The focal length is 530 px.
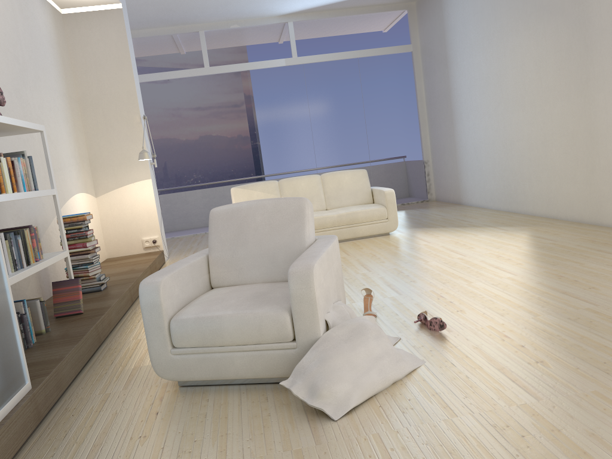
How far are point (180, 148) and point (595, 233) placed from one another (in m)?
11.5

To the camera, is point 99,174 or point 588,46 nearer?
point 588,46

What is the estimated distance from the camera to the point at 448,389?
90.1 inches

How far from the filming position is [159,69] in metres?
14.1

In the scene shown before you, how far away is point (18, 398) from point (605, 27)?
5.49 meters

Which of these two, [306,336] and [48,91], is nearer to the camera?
[306,336]

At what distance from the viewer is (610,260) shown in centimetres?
402

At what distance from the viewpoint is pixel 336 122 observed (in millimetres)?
9551

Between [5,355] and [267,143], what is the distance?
7.46m

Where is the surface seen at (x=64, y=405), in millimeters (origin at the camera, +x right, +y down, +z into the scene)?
(-1216, 888, 2673)

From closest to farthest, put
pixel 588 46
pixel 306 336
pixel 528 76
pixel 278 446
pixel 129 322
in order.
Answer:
1. pixel 278 446
2. pixel 306 336
3. pixel 129 322
4. pixel 588 46
5. pixel 528 76

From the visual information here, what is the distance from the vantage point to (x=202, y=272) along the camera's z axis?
311 cm

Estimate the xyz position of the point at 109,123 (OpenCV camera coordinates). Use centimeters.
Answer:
(-245, -132, 659)

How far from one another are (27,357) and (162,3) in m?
6.20

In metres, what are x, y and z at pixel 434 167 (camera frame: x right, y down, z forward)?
(2.35, -1.14, 9.73)

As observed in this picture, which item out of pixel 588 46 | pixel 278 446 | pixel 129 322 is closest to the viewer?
pixel 278 446

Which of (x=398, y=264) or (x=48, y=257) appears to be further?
(x=398, y=264)

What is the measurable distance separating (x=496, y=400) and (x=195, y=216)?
8.91 meters

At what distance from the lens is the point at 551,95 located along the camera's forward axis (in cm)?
591

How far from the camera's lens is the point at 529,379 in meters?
2.28

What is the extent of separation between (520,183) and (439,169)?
271 cm

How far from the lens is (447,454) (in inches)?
71.4

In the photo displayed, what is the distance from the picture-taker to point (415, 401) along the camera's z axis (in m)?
2.22
